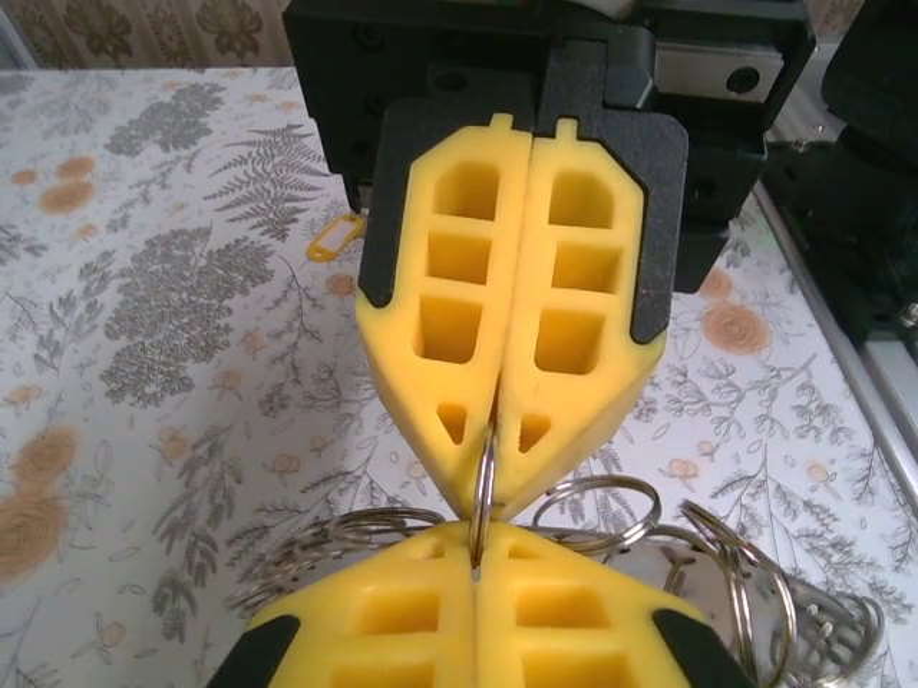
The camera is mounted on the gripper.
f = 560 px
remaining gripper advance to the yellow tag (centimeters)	33
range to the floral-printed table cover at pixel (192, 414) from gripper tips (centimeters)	26
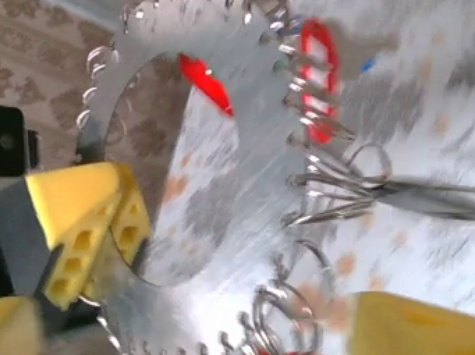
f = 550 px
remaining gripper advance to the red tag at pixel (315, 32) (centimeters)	9
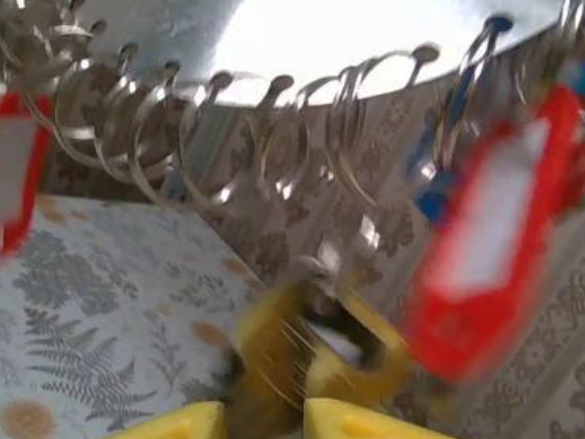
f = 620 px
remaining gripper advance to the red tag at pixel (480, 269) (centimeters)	1
